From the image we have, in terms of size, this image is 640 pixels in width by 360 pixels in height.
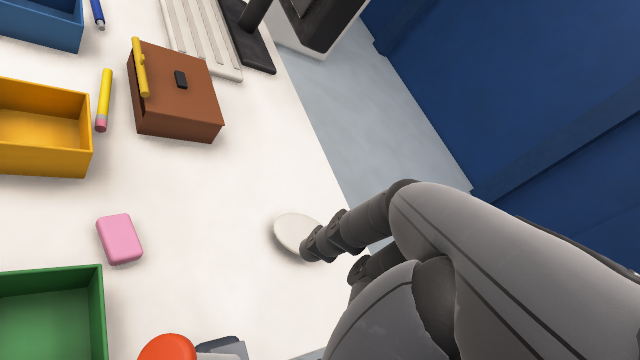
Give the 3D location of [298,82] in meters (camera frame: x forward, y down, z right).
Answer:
(2.590, -0.714, -0.157)

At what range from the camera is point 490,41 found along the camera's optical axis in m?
3.468

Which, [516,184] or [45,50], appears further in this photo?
[516,184]

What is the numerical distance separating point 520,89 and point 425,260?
372.4cm

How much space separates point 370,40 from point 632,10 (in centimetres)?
249.7

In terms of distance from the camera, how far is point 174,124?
0.547m

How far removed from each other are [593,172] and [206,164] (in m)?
3.238

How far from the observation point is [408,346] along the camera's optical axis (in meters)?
0.078

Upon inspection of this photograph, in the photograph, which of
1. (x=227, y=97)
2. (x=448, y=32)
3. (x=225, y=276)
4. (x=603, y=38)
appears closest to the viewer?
(x=225, y=276)

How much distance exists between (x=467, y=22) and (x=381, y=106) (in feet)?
4.529

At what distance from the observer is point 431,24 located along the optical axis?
3.962 m

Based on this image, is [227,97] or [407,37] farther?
[407,37]

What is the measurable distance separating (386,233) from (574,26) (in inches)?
147.66

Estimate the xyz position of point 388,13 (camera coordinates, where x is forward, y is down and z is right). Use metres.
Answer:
(4.420, -2.080, 0.856)

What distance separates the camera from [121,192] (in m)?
0.466

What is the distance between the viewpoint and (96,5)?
0.628m

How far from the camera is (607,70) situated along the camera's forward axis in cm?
278.2

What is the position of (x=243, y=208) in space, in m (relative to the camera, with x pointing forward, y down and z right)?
(0.575, 0.046, -0.124)

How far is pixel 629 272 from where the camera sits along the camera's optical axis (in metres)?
0.067

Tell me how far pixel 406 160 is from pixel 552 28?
69.17 inches

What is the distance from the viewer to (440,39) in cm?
386.8

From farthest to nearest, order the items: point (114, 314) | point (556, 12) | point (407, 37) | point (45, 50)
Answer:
point (407, 37), point (556, 12), point (45, 50), point (114, 314)

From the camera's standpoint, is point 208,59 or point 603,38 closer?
point 208,59
